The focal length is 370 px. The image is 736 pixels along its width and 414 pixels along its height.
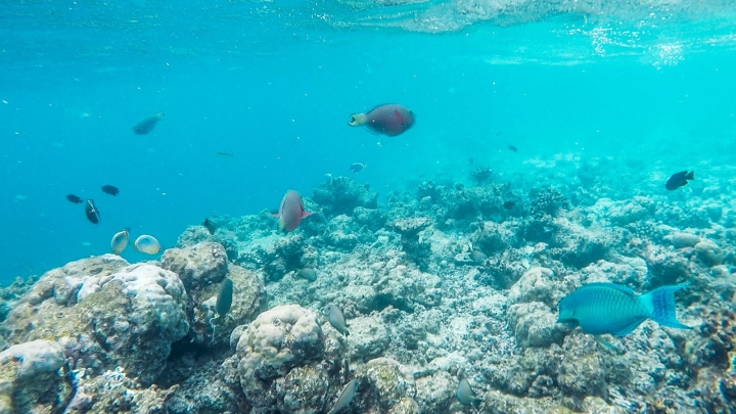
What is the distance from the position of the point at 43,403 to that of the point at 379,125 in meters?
4.26

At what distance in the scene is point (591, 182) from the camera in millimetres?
22156

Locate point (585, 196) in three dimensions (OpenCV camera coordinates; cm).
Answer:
(1070, -50, 1828)

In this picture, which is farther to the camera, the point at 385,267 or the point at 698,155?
the point at 698,155

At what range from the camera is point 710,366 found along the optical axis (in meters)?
3.89

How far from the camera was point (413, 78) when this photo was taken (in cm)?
7206

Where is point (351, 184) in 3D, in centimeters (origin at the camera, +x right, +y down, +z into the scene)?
(-83, -111, 1828)

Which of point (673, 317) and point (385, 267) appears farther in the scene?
point (385, 267)

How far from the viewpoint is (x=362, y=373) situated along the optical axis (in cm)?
387

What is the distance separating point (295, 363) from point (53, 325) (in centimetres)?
313

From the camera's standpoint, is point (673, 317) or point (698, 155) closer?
point (673, 317)

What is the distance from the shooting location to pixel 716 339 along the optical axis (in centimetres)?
387

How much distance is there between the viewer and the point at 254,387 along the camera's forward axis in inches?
138

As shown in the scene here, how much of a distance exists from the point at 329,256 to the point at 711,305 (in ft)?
29.6

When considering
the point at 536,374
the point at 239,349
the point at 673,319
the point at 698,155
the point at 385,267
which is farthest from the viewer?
the point at 698,155

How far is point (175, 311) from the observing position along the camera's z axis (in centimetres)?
443

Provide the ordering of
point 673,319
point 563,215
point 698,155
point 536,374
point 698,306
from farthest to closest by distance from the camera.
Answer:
point 698,155 → point 563,215 → point 698,306 → point 536,374 → point 673,319

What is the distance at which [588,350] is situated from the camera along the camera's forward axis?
4168 millimetres

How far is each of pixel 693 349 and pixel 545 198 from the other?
25.4 ft

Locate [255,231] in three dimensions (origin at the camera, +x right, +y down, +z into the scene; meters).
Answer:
(-5.52, 1.20, 18.14)

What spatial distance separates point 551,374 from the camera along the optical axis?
170 inches

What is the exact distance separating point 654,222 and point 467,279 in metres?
8.50

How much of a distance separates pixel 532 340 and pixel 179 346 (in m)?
4.73
